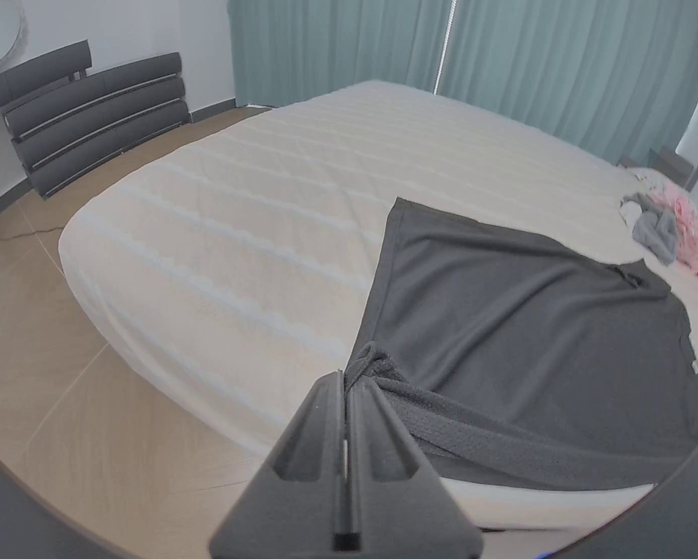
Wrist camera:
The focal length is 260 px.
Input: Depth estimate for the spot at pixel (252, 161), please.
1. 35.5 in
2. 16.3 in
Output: 2.
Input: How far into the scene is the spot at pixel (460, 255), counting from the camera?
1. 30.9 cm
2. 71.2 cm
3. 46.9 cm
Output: 1.
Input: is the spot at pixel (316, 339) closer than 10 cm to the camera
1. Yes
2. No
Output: 2.
